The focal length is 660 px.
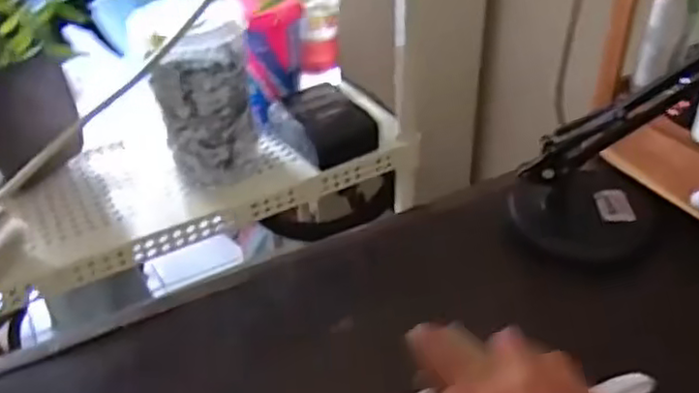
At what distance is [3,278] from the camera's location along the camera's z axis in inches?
20.42

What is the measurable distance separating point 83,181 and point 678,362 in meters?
0.608

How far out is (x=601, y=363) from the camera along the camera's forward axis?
689 mm

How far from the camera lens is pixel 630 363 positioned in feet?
2.216

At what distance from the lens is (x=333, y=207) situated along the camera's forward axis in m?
1.044

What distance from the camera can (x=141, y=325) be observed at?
0.609 m

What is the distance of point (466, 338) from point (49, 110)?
436mm

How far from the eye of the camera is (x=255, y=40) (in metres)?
0.637

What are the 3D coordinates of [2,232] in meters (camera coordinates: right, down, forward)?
(-0.280, 0.029, 0.533)

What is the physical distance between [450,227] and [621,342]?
0.211 meters

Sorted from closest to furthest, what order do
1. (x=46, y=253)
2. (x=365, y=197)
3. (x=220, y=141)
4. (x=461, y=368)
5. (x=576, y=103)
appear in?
1. (x=461, y=368)
2. (x=46, y=253)
3. (x=220, y=141)
4. (x=576, y=103)
5. (x=365, y=197)

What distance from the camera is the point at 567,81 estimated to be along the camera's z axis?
2.554 feet

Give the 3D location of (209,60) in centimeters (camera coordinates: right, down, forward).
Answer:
(-11.9, -11.5, 56.0)

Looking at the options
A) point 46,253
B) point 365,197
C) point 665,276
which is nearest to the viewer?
point 46,253

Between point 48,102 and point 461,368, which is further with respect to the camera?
point 48,102

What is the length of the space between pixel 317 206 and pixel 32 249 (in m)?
0.537

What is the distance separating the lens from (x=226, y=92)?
1.907ft

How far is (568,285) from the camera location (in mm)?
683

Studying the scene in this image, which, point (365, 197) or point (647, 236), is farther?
point (365, 197)

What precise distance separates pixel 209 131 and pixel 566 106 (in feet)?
1.413

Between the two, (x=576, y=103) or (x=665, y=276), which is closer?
(x=665, y=276)

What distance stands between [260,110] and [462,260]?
0.263 metres

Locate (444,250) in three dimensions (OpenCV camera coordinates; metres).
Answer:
(0.100, 0.056, 0.694)
